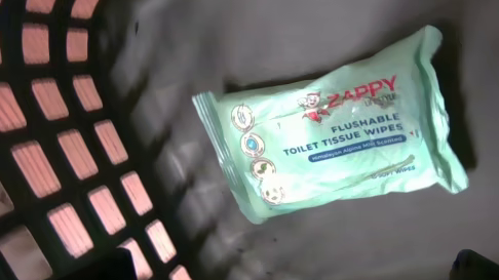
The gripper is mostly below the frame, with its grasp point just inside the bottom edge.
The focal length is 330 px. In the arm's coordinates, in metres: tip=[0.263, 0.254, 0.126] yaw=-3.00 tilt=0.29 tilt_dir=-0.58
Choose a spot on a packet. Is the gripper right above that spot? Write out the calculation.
Packet: pixel (324, 140)
Where the gripper would land: (323, 173)
Gap right in the image ~ 0.001 m
Gap up in the image ~ 0.019 m
Image right, in the arm's axes = (cos(yaw), sin(yaw)) = (cos(-3.00), sin(-3.00)) = (-0.990, -0.141)
Image up, in the arm's axes = (-sin(yaw), cos(yaw)) = (0.141, -0.990)
Move = gap right * image right + gap up * image up = 0.001 * (-0.990, -0.141) + 0.019 * (0.141, -0.990) = (0.002, -0.019) m
Goal = tip + move = (0.263, 0.254) + (0.002, -0.019) = (0.265, 0.235) m
Length of the move = sqrt(0.002**2 + (-0.019)**2) = 0.019 m
Lined up (within 0.02 m)? 0.019 < 0.02, so yes
